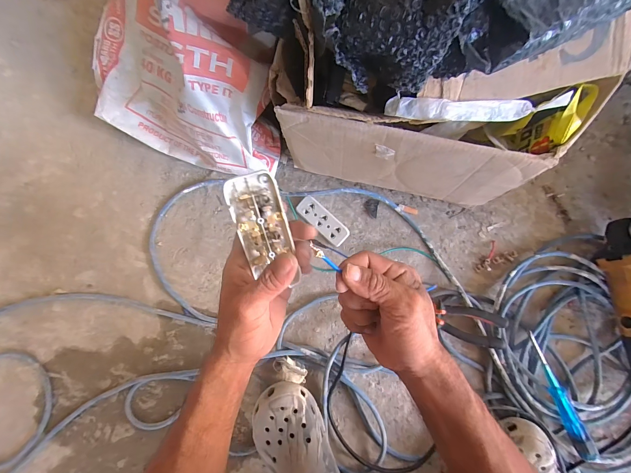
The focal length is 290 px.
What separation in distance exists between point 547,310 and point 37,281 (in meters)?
0.945

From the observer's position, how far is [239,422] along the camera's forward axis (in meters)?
0.515

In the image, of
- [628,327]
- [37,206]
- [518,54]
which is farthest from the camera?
[37,206]

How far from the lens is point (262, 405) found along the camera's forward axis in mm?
470

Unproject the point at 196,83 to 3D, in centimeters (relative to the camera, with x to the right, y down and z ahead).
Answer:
(-17.4, -22.5, 42.1)

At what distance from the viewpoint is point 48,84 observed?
1.914ft

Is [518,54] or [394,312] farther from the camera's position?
[518,54]

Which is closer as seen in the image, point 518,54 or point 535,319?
point 518,54

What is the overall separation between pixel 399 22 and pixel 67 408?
77.1cm

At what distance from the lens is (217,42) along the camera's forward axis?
40.6 cm

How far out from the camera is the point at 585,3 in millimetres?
249

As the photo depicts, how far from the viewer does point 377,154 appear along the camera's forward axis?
410mm

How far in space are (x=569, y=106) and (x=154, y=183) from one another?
66.5cm

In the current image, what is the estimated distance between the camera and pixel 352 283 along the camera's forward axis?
9.17 inches

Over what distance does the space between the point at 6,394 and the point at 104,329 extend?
0.657ft

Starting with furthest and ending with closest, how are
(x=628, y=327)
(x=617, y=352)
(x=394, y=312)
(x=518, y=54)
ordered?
(x=617, y=352), (x=628, y=327), (x=518, y=54), (x=394, y=312)

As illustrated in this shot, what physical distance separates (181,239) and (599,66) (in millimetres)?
644

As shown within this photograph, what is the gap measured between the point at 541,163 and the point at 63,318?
80.7 cm

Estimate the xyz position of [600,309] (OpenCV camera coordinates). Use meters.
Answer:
(0.503, 0.128, 0.505)

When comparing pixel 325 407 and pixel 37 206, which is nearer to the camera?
pixel 325 407

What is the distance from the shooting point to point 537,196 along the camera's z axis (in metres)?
0.546

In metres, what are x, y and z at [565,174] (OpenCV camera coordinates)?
(0.485, -0.121, 0.556)

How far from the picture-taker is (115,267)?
22.01 inches
